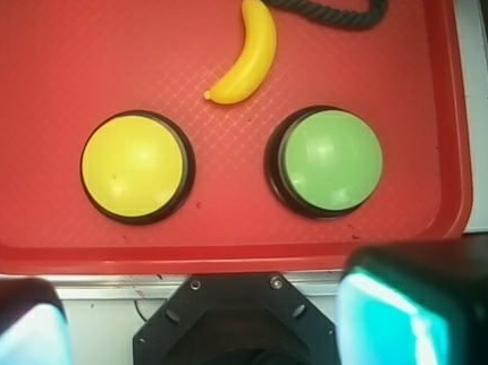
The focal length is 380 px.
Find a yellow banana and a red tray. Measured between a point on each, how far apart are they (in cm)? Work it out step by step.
Yellow banana: pixel (247, 51), depth ≈ 28.9 cm
Red tray: pixel (32, 40), depth ≈ 30.6 cm
Offset in the image plane ≈ 17.8 cm
Depth offset = 30.6 - 28.9 = 1.7 cm
Straight-line distance = √(offset in the image plane² + depth offset²) = √(17.8² + 1.7²) = 17.9 cm
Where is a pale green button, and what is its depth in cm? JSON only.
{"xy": [329, 160], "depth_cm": 27.0}
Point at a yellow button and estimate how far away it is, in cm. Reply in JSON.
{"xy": [136, 166], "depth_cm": 27.0}
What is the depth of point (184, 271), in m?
0.285
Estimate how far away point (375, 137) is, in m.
0.278
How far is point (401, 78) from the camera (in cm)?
30.9
